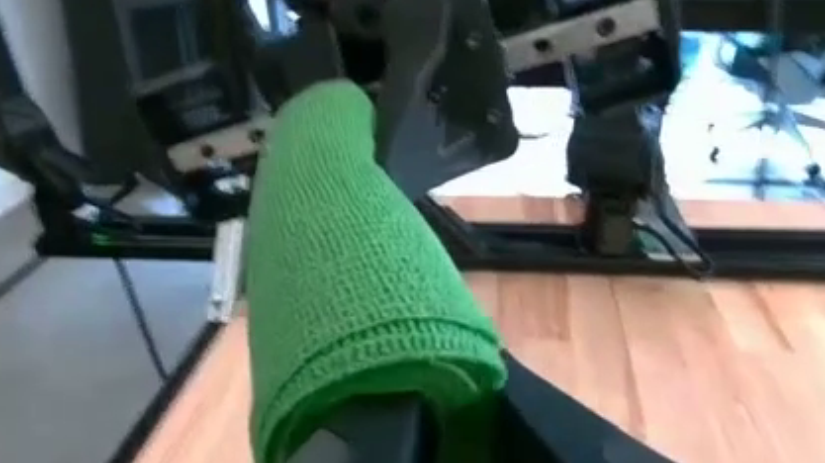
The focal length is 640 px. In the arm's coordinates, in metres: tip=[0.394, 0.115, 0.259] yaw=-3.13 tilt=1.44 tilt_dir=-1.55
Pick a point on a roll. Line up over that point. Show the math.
Roll: pixel (343, 281)
Spot straight below the gripper: (455, 372)
Gap right in the image: about -0.016 m
Gap up in the image: about -0.006 m (as if seen from straight overhead; perspective puts the point's pixel above the landing spot)
Image right, in the arm's axes = (cos(yaw), sin(yaw)) = (cos(-3.13), sin(-3.13)) = (-1.000, -0.012)
Image up, in the arm's axes = (-sin(yaw), cos(yaw)) = (0.012, -1.000)
Move = gap right * image right + gap up * image up = -0.016 * (-1.000, -0.012) + (-0.006) * (0.012, -1.000) = (0.016, 0.006) m
New position = tip + move = (0.394, 0.115) + (0.016, 0.006) = (0.410, 0.121) m
Length of the move = sqrt(0.016^2 + 0.006^2) = 0.017 m
Lined up before the move (within 0.02 m)? 0.017 < 0.02, so yes
